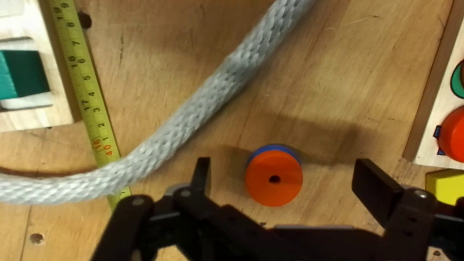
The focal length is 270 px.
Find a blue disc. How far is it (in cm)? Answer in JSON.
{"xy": [274, 147], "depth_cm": 17.9}
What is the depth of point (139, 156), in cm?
16.0
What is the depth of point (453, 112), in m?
0.167
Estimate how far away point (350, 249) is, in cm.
8.6
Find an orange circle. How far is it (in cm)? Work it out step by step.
Position in the image: (274, 192)
Edges: (273, 144), (273, 206)
Size in pixels = 206 - 144 = 62 px
Physical size ≈ 4.2 cm
Distance from the camera = focal length · physical size / size in pixels = 270 · 4.2 / 62 = 18.3 cm
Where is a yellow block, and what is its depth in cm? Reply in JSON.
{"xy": [446, 186], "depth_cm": 18.5}
